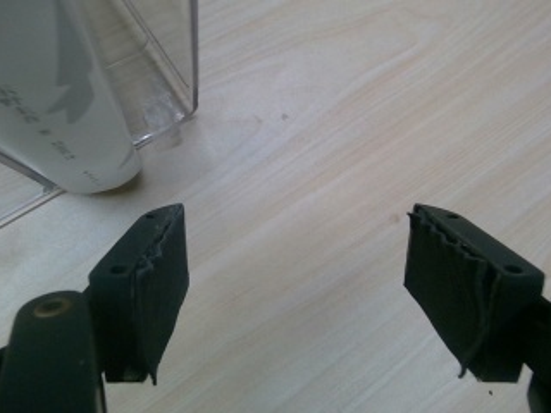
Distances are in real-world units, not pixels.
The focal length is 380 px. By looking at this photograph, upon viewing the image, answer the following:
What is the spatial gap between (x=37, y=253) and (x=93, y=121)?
8.9 centimetres

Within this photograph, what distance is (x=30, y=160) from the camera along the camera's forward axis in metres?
0.128

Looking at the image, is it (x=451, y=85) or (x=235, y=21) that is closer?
(x=235, y=21)

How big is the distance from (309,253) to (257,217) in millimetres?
34

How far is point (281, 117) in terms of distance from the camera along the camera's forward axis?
0.208 meters

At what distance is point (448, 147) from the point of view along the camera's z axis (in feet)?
0.747

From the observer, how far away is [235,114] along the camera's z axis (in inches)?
8.00

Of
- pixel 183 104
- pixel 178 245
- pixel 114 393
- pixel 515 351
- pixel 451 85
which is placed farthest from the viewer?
pixel 451 85

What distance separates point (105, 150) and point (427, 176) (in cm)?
17.5

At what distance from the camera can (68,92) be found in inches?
4.01

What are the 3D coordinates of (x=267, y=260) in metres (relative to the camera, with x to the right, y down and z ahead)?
(-0.004, 0.028, 0.196)

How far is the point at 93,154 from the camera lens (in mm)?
137

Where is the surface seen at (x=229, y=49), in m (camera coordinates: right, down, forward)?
(-0.026, -0.088, 0.208)

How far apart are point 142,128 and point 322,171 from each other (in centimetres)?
9.9

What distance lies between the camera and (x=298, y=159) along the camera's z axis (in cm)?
20.7

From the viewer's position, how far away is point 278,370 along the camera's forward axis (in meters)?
0.190

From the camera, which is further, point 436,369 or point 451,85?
point 451,85
